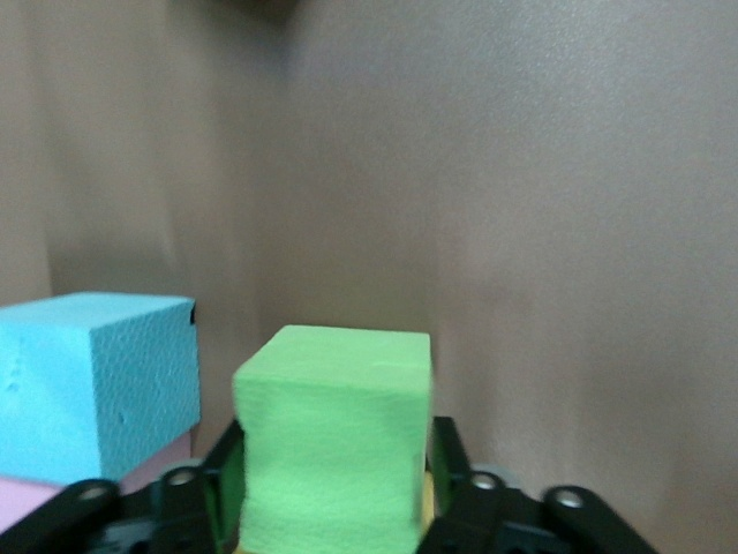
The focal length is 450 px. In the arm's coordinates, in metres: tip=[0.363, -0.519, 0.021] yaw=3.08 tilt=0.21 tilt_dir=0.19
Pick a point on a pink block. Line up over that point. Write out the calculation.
Pink block: at (21, 496)
Going straight down, the gripper lands at: (344, 451)
Gap right in the picture ≈ -0.115 m
Gap up in the picture ≈ -0.014 m
Picture right, in the arm's axes = (cos(yaw), sin(yaw)) = (cos(3.08), sin(3.08)) = (-0.998, 0.062)
Picture up, in the arm's axes = (-sin(yaw), cos(yaw)) = (-0.062, -0.998)
Move = gap right × picture right + gap up × picture up = -0.115 × (-0.998, 0.062) + (-0.014) × (-0.062, -0.998) = (0.116, 0.007) m
New position = tip + move = (0.363, -0.519) + (0.116, 0.007) = (0.479, -0.512) m
Length of the move = √(0.116² + 0.007²) = 0.116 m
Lined up before moving (within 0.02 m)? 0.116 ≥ 0.02, so no
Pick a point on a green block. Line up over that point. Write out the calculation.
Green block: at (334, 401)
Going straight down, the gripper lands at: (344, 451)
Gap right in the picture ≈ 0.007 m, after correcting for the viewing angle (in raw pixels, the point is left of the landing spot)
Gap up in the picture ≈ 0.033 m
Picture right, in the arm's axes = (cos(yaw), sin(yaw)) = (cos(3.08), sin(3.08)) = (-0.998, 0.062)
Picture up, in the arm's axes = (-sin(yaw), cos(yaw)) = (-0.062, -0.998)
Move = gap right × picture right + gap up × picture up = 0.007 × (-0.998, 0.062) + 0.033 × (-0.062, -0.998) = (-0.009, -0.033) m
New position = tip + move = (0.363, -0.519) + (-0.009, -0.033) = (0.354, -0.552) m
Length of the move = √((-0.009)² + (-0.033)²) = 0.034 m
Lined up before moving (within 0.02 m)? 0.034 ≥ 0.02, so no
